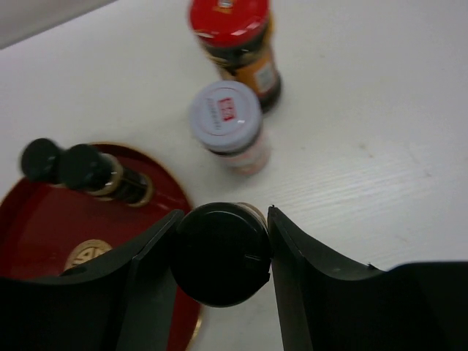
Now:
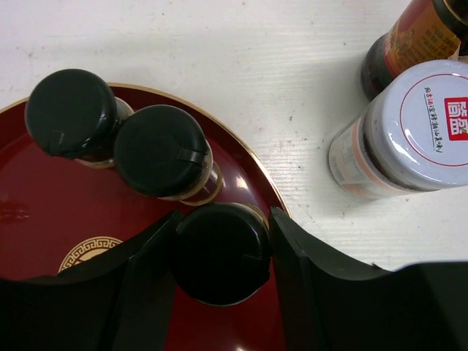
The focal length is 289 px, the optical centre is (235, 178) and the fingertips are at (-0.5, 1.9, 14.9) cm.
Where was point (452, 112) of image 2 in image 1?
[221, 107]
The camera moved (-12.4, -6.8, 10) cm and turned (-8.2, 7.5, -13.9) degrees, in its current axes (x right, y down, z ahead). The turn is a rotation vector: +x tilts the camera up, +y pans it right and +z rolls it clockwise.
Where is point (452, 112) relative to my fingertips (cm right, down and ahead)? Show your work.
In image 1: (221, 107)
Lens distortion: small
With the camera's turn undone = (221, 107) rotated by (8.2, -7.5, 13.9) degrees = (205, 54)
Disparity in x = 205 − 452 = -247 px
Pixels from centre = 205 − 235 = -30 px
Depth = (focal length × move right − pixels from centre × move ahead) ÷ disparity = (289 × (-12.4) − (-30) × 10) ÷ (-247) = (-3583.6 − (-300)) ÷ (-247) = -3283.6 ÷ (-247) = 13.3 cm
Right of the camera ≈ 10.2 cm
Down from the camera ≈ -3.1 cm
From the fingertips = (right, down, depth) − fingertips = (10.2, -3.1, 13.3) − (-0.5, 1.9, 14.9) = (10.7, -5.0, -1.6) cm
Between the fingers? no
